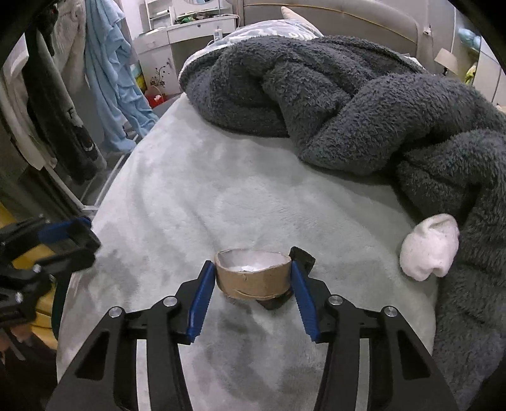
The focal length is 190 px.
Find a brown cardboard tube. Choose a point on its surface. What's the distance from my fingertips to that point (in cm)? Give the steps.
Where the fingertips would meet: pixel (253, 266), depth: about 12.9 cm
Brown cardboard tube: pixel (253, 278), depth: about 10.4 cm
Ahead = object depth - fingertip depth = 10.4 - 12.9 = -2.5 cm
Right of the fingertips: about 0.0 cm
Down from the fingertips: about 0.0 cm
Total distance = sqrt(ahead^2 + right^2 + down^2) = sqrt((-2.5)^2 + 0.0^2 + 0.0^2) = 2.5 cm
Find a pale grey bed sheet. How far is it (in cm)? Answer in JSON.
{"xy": [237, 196], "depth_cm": 18.8}
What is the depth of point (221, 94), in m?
0.209
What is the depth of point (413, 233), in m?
0.121
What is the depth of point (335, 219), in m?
0.169
